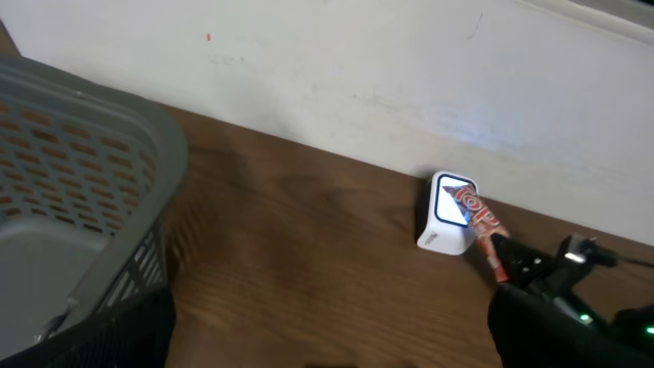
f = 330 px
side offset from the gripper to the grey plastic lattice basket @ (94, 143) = left by 21.4 cm
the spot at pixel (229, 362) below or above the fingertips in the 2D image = below
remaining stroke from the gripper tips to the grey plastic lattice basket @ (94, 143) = 21.5 cm
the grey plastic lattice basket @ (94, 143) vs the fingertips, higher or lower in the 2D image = higher
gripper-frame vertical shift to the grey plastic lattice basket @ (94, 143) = down by 2.6 cm
